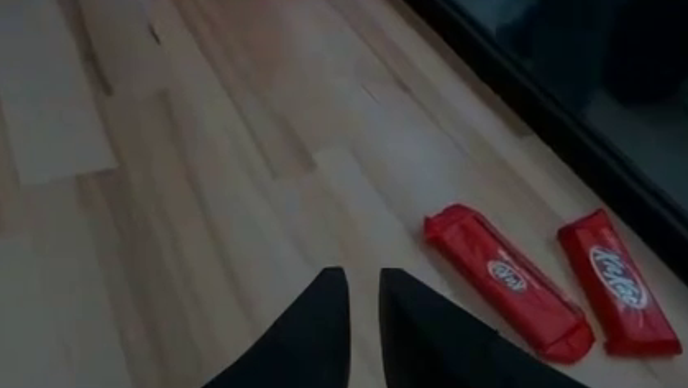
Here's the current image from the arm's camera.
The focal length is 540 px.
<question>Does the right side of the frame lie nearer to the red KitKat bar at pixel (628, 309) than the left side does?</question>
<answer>Yes.</answer>
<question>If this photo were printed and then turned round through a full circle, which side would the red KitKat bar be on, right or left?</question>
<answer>Right.</answer>
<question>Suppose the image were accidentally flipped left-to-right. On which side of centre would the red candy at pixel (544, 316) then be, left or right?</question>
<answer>Left.</answer>
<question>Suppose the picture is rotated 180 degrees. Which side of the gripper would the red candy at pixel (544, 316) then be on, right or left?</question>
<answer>Left.</answer>
